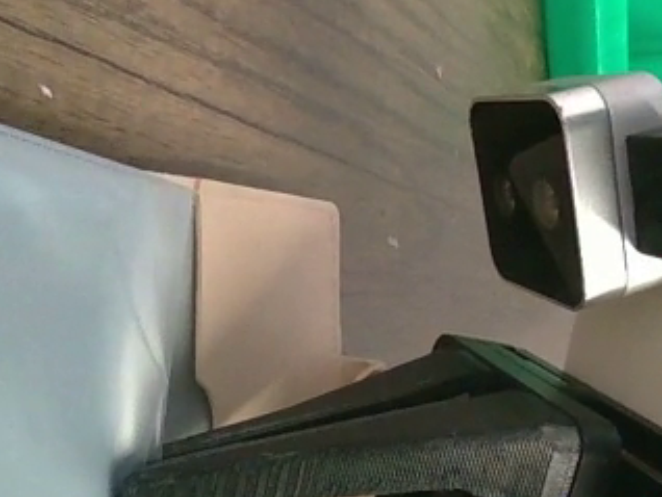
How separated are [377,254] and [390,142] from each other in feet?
0.126

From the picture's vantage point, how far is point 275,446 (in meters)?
0.144

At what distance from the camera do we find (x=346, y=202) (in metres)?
0.246

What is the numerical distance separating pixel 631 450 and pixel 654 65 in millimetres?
441

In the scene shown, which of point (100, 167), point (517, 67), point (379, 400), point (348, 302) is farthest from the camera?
point (517, 67)

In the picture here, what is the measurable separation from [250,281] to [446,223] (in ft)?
0.497

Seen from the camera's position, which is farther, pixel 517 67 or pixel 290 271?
pixel 517 67

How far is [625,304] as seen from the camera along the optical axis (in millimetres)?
172

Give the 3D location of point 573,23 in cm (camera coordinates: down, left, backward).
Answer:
(-11.9, -12.9, -44.1)

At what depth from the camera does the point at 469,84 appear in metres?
0.350

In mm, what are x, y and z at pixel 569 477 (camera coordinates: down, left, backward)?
(40, -42, -137)

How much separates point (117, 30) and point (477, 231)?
0.751 ft

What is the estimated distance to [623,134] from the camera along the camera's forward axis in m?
0.147

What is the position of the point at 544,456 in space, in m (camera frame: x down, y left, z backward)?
(0.036, -0.037, -0.136)

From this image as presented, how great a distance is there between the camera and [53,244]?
0.128 metres

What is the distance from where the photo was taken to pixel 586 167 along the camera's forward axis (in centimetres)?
14.7

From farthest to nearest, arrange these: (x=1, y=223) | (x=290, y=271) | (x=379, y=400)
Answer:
(x=290, y=271) → (x=379, y=400) → (x=1, y=223)

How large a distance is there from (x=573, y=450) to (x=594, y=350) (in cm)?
4.9

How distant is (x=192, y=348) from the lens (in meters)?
0.172

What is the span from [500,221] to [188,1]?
0.268 feet

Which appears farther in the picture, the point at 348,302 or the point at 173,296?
the point at 348,302

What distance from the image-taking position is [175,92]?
176 mm

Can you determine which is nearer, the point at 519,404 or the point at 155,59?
the point at 519,404
